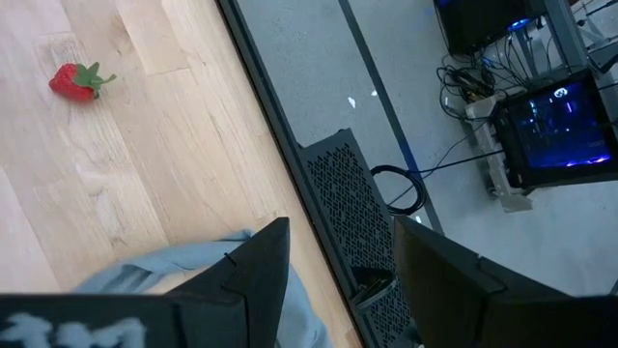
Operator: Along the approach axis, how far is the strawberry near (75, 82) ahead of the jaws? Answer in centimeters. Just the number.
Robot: 19.9
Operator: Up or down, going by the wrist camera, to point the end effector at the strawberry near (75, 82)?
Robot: up
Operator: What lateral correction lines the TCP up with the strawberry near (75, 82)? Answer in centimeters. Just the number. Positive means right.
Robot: -22.5
